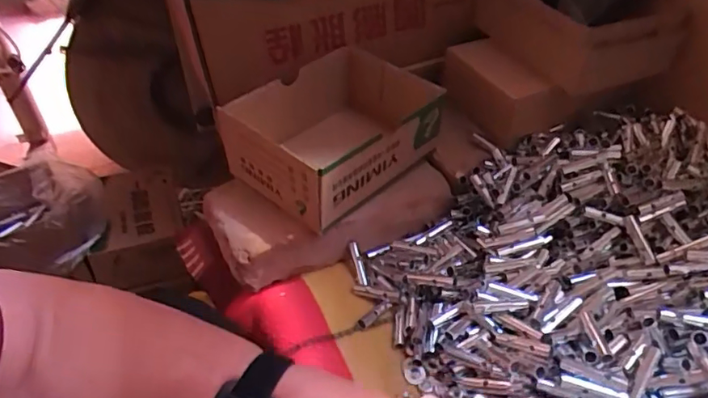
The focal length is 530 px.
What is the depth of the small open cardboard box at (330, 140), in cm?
53.7
